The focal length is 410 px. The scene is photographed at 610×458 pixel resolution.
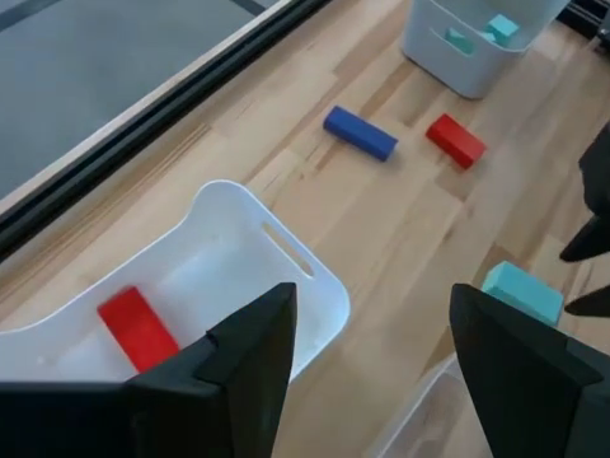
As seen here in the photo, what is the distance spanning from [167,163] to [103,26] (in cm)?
157.1

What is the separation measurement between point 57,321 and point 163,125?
0.672 ft

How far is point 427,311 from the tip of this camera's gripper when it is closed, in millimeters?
270

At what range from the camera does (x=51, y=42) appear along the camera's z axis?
5.174 feet

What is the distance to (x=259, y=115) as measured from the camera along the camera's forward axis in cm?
43.1

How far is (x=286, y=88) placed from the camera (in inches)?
17.73

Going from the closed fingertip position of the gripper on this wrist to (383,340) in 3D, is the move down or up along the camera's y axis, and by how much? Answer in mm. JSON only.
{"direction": "down", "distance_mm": 74}

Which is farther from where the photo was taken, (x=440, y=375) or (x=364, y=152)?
(x=364, y=152)

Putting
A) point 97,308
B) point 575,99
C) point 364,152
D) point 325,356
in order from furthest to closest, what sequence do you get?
point 575,99 > point 364,152 > point 325,356 > point 97,308

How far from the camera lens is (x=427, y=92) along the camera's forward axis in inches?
18.65

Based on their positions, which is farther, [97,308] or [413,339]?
[413,339]

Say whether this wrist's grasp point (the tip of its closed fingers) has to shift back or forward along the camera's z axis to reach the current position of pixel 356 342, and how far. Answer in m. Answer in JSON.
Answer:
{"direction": "forward", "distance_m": 0.232}

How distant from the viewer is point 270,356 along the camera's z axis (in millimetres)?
77

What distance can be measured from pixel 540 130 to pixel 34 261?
1.742 ft

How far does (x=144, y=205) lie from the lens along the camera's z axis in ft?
1.227

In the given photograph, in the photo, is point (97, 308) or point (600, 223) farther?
point (97, 308)

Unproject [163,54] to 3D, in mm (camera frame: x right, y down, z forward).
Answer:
(-531, -660, 1610)

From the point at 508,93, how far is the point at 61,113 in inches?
56.72

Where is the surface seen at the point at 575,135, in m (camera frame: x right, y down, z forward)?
(0.330, -0.114, 0.472)

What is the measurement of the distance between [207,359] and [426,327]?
1.039 ft

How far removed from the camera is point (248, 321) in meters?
0.082

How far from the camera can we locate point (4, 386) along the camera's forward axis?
0.038m

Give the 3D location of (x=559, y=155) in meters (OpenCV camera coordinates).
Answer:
(0.299, -0.086, 0.455)

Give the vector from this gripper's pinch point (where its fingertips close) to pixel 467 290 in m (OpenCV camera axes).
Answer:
(0.020, -0.005, -0.010)

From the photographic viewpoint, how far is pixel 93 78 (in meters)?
1.524

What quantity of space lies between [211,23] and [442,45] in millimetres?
1509

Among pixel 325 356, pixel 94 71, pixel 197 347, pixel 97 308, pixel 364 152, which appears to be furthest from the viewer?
pixel 94 71
